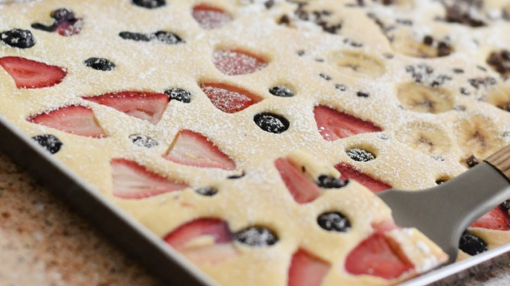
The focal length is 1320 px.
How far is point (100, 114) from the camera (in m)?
0.590
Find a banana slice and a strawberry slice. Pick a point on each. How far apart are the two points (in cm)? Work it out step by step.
Banana slice: pixel (358, 63), depth ~ 69.0 cm
Strawberry slice: pixel (134, 103), depth ~ 60.9 cm
Difference in the image plane ~ 10.6 cm
Depth difference = 69.0 - 60.9 = 8.1 cm
Straight-line distance = sqrt(difference in the image plane**2 + depth difference**2) = sqrt(10.6**2 + 8.1**2) = 13.3 cm
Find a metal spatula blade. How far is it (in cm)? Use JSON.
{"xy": [448, 200], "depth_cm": 56.7}
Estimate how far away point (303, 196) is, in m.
0.557
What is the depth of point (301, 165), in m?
0.569
